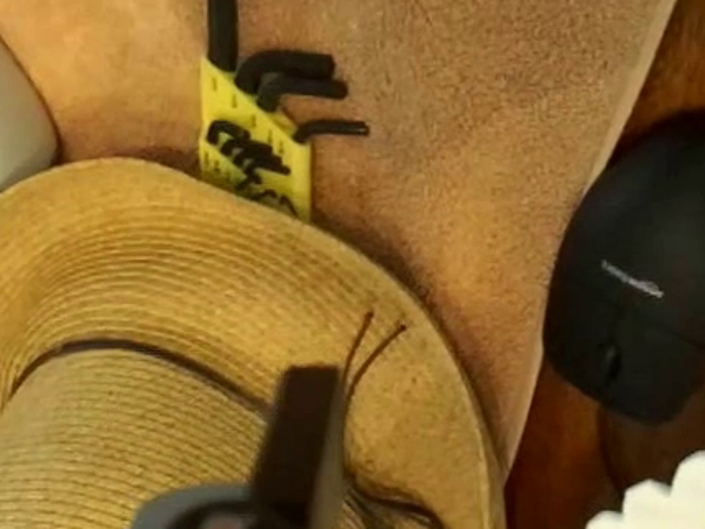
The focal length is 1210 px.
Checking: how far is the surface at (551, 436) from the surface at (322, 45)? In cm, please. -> Roughly 16.9 cm
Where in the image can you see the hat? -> (112, 441)
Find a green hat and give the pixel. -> I can't answer that: there isn't a green hat in the photo.
